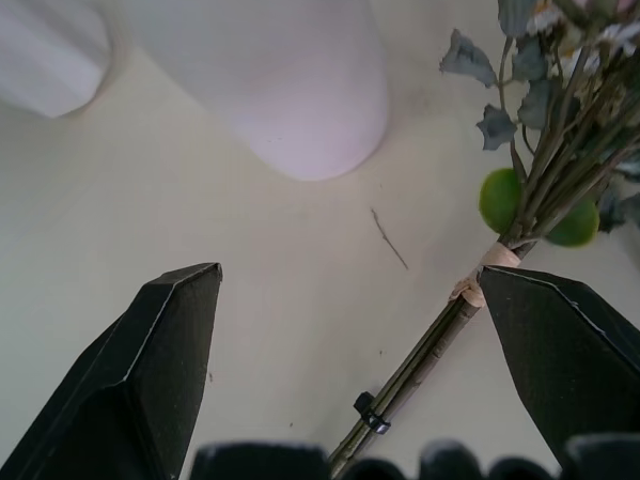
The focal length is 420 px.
**what is the distance from camera to point (388, 167) minus the distance to point (375, 89)
A rough figure will do.**
36 mm

**How far does point (605, 40) lie from the point of view of this shot? A rough figure will do.**
148 mm

**Say the depth of point (308, 400). A rough figure will do.**
197 mm

**distance from camera to point (295, 40)? A rough figure will do.**
127 mm

**Distance between point (308, 400) and point (605, 40) please
A rough figure will do.**
186 mm

**What's the range from the camera to point (387, 232)? A rough figure will do.**
208 mm

**depth from camera for point (350, 211)
A rough figure will do.**
216 mm

**How far do you reckon point (350, 211) is from point (387, 232)? A rough figure will do.**
22 mm

